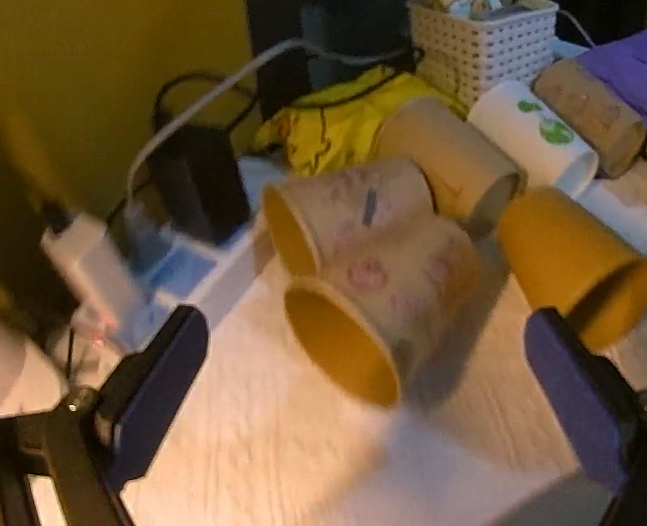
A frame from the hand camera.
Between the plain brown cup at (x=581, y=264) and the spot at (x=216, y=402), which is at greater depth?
Probably the spot at (x=216, y=402).
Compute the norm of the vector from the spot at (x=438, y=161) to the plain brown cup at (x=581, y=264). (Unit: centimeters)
About 11.3 centimeters, straight-line.
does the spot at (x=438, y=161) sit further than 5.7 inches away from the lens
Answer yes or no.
Yes.
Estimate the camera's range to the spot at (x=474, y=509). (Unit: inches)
6.2 inches from the camera.
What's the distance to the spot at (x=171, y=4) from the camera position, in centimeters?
Roughly 19.5 centimeters from the viewpoint.
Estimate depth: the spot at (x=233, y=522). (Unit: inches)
Estimated at 6.7 inches.
